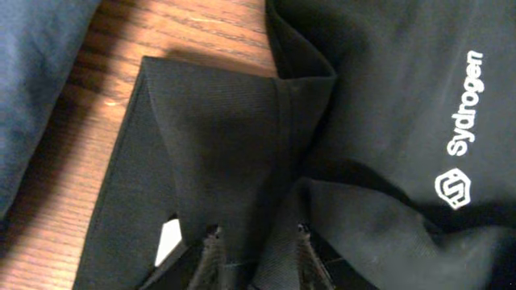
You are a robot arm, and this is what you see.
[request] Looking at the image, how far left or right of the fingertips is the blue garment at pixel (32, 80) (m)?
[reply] I'd say 0.09 m to the left.
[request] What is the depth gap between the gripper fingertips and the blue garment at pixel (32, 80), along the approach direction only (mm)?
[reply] 34 mm from the fingertips.
